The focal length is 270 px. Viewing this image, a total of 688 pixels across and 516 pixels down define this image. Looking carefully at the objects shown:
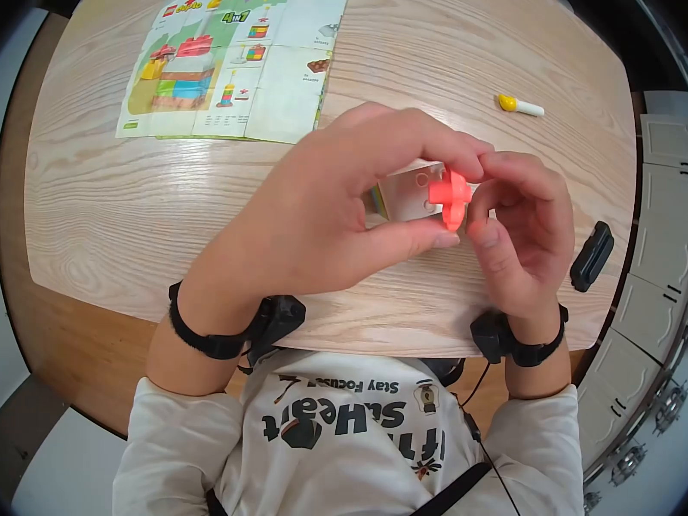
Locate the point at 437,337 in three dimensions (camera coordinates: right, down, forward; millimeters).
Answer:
(107, 90, 279)

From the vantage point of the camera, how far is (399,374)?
300 millimetres

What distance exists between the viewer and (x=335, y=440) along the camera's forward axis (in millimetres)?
195

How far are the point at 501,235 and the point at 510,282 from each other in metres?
0.032

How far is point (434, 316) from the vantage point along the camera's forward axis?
27.1 cm

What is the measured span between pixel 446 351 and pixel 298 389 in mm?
176

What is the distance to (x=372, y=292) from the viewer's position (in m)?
0.259

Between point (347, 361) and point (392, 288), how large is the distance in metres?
0.120

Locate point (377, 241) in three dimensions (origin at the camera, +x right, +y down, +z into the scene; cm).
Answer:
(1.6, -0.8, 12.6)

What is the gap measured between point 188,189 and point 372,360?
0.286 metres

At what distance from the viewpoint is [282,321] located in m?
0.201

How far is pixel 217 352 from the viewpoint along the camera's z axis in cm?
17.7

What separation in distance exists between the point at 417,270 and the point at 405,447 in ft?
0.590

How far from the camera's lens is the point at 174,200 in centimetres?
22.3

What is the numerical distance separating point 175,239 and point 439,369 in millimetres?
443

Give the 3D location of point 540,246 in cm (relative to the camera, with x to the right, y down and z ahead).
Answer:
(12.2, -0.9, 13.2)

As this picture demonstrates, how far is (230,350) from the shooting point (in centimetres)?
18.3

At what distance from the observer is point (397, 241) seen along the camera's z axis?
12.9 cm
